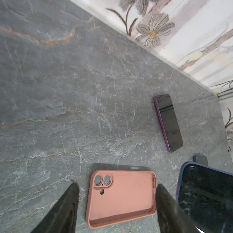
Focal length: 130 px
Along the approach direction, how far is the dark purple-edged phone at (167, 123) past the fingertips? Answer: around 9.5 inches
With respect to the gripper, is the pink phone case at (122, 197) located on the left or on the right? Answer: right
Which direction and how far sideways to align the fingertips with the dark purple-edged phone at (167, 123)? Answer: right: 5.5 inches
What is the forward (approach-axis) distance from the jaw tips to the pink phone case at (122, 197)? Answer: around 3.2 inches
